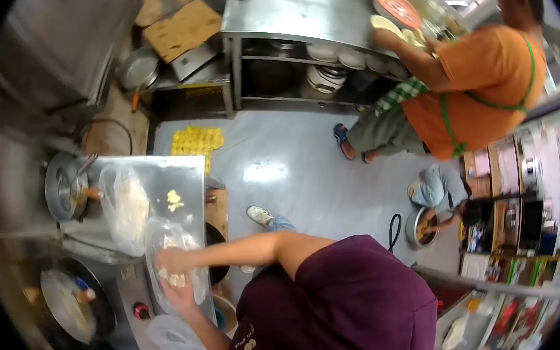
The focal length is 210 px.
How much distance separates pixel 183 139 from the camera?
51.31 inches

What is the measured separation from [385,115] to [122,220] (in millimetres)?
1068

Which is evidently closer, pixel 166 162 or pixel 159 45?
pixel 166 162

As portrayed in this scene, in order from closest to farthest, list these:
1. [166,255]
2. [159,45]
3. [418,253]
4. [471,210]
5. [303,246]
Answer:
[303,246] → [166,255] → [159,45] → [471,210] → [418,253]

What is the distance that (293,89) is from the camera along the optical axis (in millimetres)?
1398

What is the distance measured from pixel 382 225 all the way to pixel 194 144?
1563 millimetres

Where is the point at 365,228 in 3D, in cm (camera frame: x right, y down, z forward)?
(66.6, 42.2, 146.5)

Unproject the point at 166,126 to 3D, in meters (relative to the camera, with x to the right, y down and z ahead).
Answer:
(-0.827, -0.346, 1.301)

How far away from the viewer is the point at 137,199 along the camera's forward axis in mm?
508

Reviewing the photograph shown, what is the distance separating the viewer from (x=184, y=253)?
1.262ft

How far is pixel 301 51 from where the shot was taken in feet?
2.763

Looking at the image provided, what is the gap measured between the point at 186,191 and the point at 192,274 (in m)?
0.247

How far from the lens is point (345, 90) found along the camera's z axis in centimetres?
142.9

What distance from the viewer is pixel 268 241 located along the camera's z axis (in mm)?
351

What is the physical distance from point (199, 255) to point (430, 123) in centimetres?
91.5

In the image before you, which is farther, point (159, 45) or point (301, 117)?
point (301, 117)

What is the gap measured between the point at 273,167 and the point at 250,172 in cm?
15.9

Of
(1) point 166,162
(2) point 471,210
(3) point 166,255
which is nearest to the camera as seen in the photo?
(3) point 166,255

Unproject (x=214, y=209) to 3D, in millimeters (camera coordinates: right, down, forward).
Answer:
(-354, 186, 1061)

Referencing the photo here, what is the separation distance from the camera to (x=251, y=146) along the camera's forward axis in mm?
1417

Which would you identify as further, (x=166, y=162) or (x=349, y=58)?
(x=349, y=58)

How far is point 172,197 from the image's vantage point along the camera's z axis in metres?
0.553

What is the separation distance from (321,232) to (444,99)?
1.188 meters
